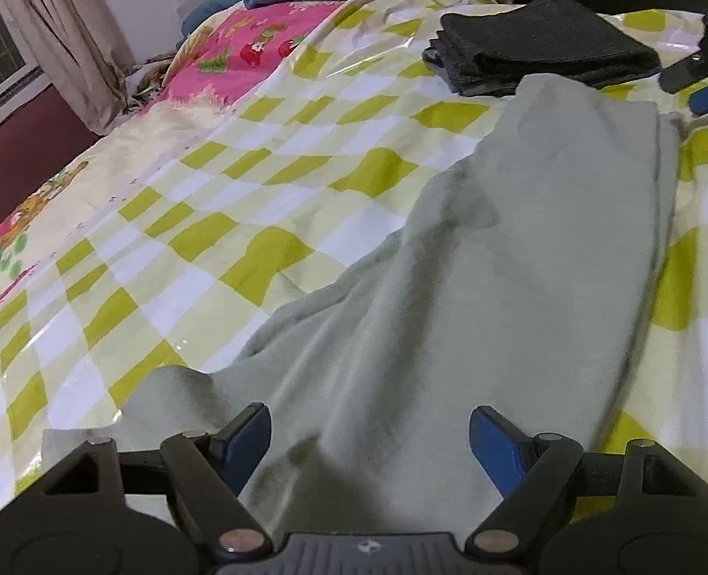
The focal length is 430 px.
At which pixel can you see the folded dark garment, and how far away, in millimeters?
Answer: [533, 45], 372 mm
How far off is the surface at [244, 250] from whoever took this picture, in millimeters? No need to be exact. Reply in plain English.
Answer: About 316 mm from the camera.
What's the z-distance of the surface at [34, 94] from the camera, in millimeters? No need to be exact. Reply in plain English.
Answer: It's about 1504 mm away.
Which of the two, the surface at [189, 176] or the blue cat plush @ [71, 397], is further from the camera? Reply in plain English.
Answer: I can't spot any blue cat plush.
